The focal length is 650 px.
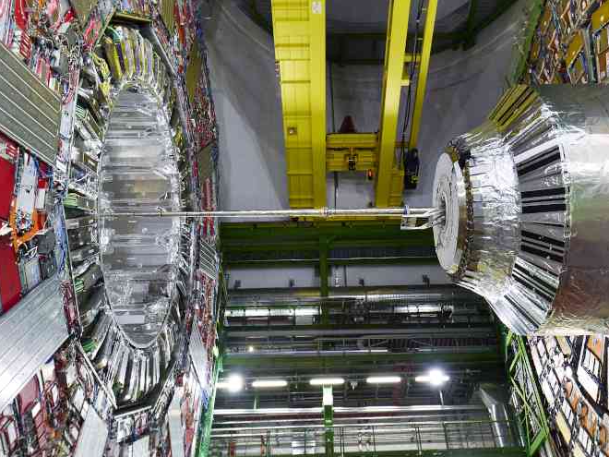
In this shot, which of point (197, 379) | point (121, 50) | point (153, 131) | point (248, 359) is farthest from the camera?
point (248, 359)

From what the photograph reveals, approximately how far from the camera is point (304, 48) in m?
8.34

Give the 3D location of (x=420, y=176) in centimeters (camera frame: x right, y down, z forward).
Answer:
(215, -96, 1167)

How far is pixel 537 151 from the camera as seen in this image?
3976 mm

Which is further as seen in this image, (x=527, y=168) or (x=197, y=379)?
(x=197, y=379)

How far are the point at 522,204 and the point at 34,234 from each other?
287 centimetres

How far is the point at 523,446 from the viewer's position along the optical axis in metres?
9.71

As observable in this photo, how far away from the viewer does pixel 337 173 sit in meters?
11.5

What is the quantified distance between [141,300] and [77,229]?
2.10 m

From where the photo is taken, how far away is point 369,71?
12.3 meters

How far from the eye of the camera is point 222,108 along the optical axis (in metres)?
11.0

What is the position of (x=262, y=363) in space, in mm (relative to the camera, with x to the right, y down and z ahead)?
(-650, 2222, 10962)

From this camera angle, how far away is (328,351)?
11.6m

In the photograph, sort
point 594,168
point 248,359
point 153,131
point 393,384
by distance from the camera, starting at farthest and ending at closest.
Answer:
point 393,384 → point 248,359 → point 153,131 → point 594,168

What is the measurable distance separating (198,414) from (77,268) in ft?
13.5

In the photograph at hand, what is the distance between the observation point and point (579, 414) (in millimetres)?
5335

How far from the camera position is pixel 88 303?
14.9ft

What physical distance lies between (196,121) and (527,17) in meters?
3.90

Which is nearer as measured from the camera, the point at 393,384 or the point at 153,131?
the point at 153,131

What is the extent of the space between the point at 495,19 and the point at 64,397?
410 inches

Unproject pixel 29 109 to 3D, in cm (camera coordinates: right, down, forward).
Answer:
(-144, -64, 361)

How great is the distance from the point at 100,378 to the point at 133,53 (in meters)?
2.50

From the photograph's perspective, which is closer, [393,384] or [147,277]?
[147,277]
